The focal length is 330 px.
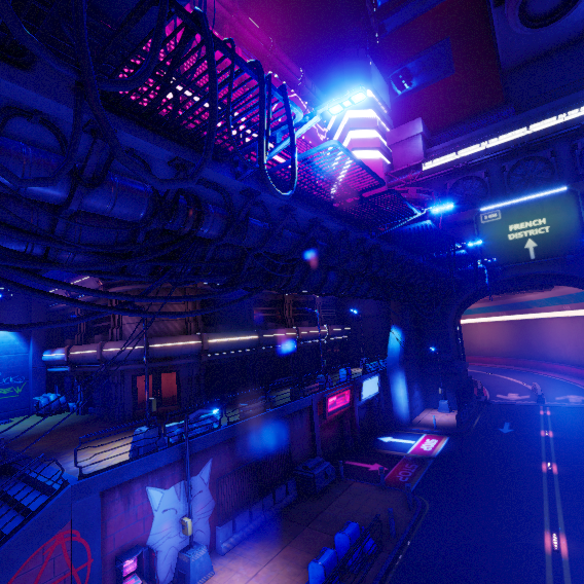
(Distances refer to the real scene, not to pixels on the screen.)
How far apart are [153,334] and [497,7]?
41167mm

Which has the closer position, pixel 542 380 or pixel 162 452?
pixel 162 452

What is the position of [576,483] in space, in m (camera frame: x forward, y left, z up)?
(16.10, -14.30, -9.64)

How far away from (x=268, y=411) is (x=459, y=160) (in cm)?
3071

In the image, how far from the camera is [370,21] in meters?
39.0

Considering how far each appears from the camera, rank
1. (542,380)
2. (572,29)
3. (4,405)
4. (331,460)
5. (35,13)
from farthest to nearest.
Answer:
(542,380)
(572,29)
(4,405)
(331,460)
(35,13)

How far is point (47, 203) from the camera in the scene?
253 inches

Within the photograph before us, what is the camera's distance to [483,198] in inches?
1286

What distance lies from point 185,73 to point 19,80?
2150 mm

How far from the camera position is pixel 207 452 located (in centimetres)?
1399

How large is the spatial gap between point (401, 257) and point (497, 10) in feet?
101

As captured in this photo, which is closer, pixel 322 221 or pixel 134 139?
pixel 134 139

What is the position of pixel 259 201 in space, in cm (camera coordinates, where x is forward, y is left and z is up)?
(901, 87, 248)

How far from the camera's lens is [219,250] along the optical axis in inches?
381

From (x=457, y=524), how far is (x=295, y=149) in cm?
1649

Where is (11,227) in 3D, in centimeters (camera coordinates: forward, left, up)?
(582, 483, 111)

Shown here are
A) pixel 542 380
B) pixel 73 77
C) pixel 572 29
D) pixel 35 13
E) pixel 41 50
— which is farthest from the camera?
pixel 542 380

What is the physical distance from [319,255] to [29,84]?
9.17 m

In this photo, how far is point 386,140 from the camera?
134 feet

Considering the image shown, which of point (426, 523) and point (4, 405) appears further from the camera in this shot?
point (4, 405)

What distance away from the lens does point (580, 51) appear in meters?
34.4

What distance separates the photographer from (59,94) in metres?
4.88

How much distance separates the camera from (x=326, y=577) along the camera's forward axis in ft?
33.9
